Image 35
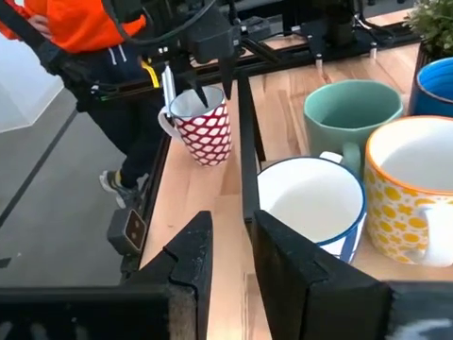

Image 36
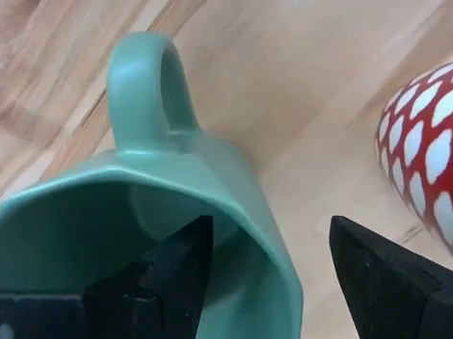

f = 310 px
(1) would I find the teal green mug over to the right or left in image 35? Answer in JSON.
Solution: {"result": "right"}
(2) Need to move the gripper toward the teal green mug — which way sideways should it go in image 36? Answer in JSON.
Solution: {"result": "left"}
